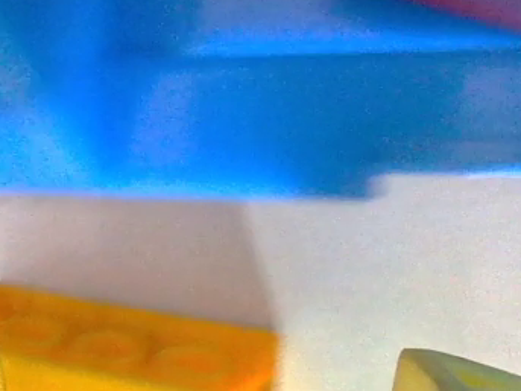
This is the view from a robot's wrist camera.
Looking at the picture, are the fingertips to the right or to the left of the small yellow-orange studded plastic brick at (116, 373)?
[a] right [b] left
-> [a]
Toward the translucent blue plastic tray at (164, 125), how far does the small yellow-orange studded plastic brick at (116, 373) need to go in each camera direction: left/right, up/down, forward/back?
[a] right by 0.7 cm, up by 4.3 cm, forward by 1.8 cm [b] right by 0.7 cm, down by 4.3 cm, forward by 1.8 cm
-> [a]
